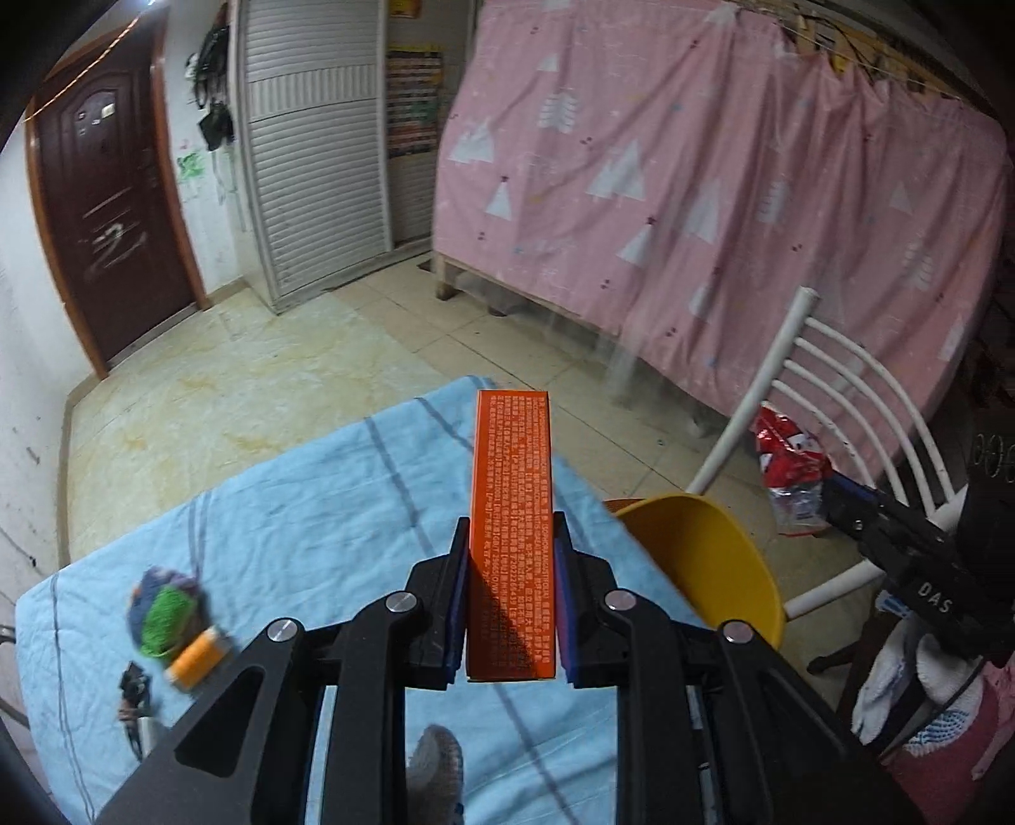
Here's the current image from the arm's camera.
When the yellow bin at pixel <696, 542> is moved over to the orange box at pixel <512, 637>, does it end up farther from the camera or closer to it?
closer
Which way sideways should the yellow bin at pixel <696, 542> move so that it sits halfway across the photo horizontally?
left
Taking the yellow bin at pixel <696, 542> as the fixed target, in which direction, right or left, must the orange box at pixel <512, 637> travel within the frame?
right
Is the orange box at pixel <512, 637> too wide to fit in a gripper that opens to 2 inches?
no
